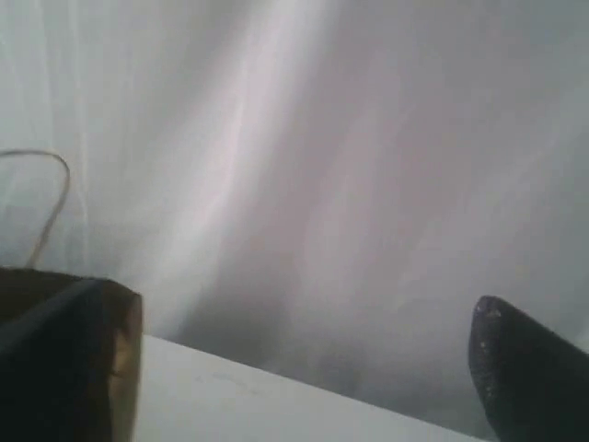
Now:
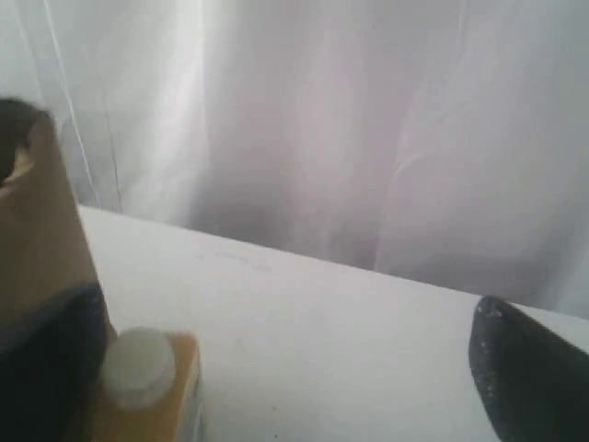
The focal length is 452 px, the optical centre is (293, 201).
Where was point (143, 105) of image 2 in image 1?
[159, 221]
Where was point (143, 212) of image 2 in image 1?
hidden
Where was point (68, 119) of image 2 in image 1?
[79, 224]
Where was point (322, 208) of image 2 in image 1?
[318, 334]
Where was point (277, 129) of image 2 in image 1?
[287, 259]
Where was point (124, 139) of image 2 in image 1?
[133, 248]
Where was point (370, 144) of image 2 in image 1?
[371, 283]
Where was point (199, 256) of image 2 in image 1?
[202, 379]
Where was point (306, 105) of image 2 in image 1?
[317, 244]
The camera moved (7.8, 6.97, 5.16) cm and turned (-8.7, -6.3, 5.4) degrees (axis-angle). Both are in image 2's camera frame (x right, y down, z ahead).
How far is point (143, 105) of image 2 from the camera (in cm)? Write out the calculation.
Match in image 1: (159, 221)
Lens distortion: small
With the camera's turn undone = (159, 221) rotated by (8.7, 6.3, -5.4) degrees = (210, 163)
Shift in x = 210 − 143 = 67 px
Pixels from centre = 210 − 293 = -83 px
Depth = (focal length × move right − pixels from centre × move ahead) ÷ shift = (452 × 7.8 − (-83) × 5.16) ÷ 67 = (3525.6 − (-428.28)) ÷ 67 = 3953.88 ÷ 67 = 59.0 cm
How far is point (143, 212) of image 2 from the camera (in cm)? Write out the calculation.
Match in image 1: hidden, so can't triangulate
Estimated depth ≈ 69.3 cm
